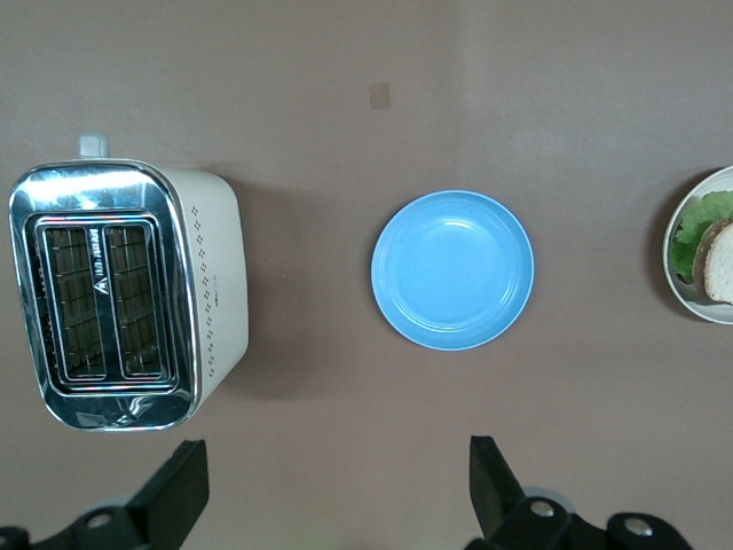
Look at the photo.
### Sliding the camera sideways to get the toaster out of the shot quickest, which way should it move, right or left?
Right.

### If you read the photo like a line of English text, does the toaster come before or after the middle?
Before.

